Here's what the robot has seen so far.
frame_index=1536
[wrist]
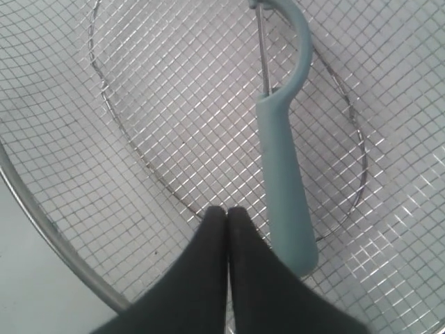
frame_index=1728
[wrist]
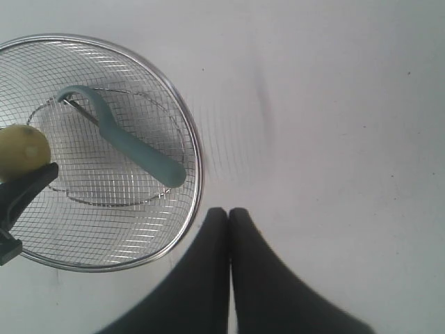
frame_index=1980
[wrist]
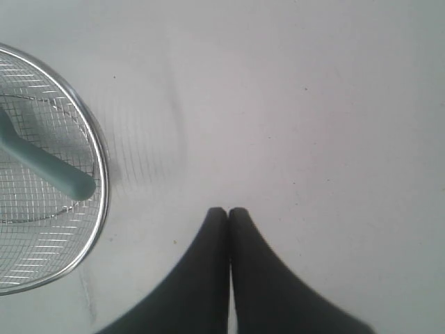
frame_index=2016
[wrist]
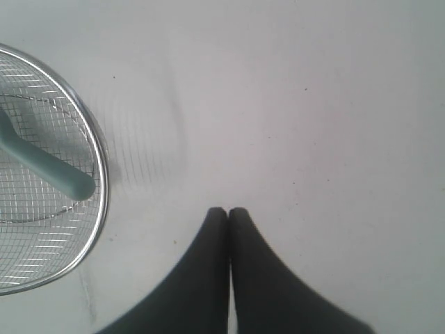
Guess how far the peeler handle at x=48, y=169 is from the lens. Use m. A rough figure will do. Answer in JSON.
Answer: {"answer_m": 0.29}
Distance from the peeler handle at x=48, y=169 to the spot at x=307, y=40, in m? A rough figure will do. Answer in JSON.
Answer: {"answer_m": 0.23}
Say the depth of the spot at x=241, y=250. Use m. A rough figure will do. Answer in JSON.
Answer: {"answer_m": 0.09}
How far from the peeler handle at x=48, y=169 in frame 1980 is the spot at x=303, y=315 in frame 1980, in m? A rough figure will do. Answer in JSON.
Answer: {"answer_m": 0.28}
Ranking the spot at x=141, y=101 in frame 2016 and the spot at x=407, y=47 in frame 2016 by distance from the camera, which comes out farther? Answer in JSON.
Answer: {"answer": "spot at x=141, y=101 in frame 2016"}
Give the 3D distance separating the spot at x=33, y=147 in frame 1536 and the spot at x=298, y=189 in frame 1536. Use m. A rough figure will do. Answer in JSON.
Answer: {"answer_m": 0.19}
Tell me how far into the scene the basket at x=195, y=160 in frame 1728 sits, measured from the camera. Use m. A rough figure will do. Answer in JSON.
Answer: {"answer_m": 0.25}
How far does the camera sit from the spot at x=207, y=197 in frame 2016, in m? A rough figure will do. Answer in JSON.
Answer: {"answer_m": 0.29}
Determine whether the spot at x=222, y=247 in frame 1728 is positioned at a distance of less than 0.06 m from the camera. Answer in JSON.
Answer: {"answer": false}
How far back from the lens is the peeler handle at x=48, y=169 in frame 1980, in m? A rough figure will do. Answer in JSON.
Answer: {"answer_m": 0.29}
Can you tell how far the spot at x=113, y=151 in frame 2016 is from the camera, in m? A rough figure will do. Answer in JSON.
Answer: {"answer_m": 0.30}
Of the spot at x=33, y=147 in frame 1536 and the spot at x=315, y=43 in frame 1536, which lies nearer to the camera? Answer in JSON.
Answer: {"answer": "spot at x=315, y=43 in frame 1536"}
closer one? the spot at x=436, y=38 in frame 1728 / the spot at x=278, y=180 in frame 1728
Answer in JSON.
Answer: {"answer": "spot at x=436, y=38 in frame 1728"}
